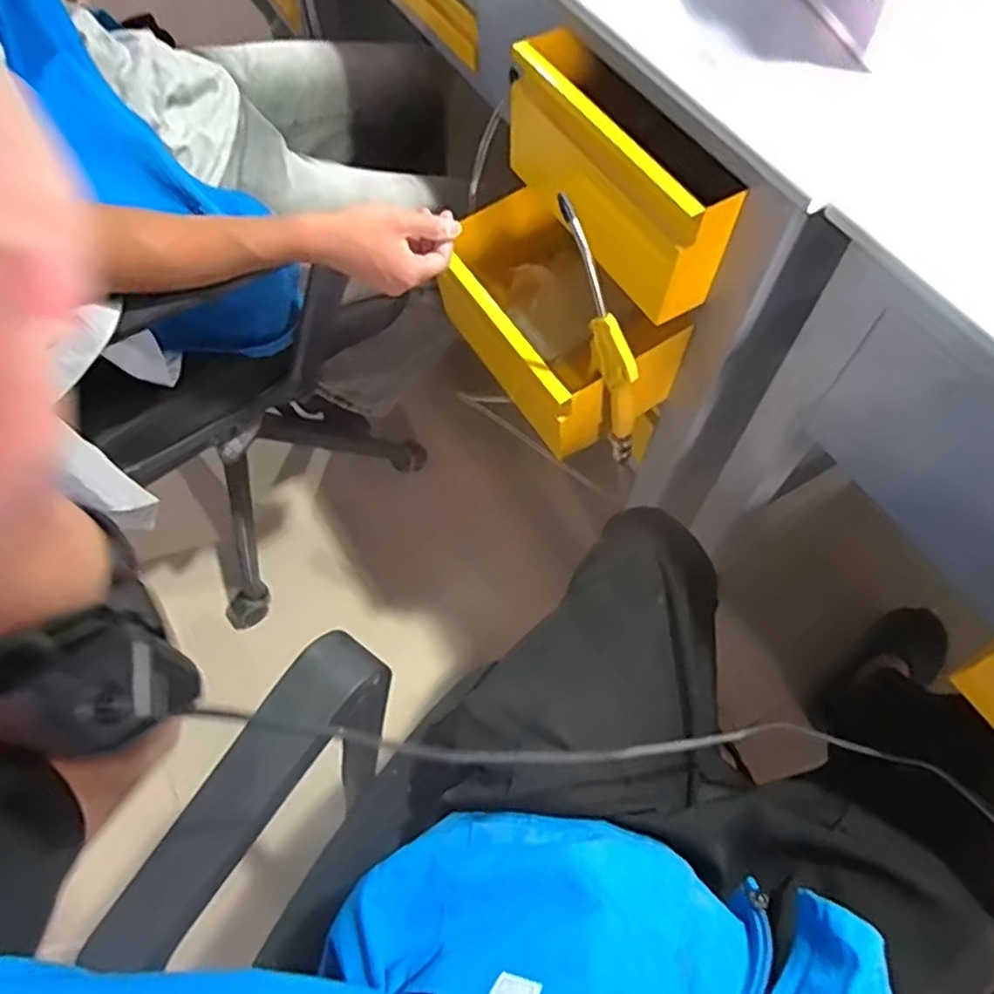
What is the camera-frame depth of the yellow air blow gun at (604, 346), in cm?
65.2
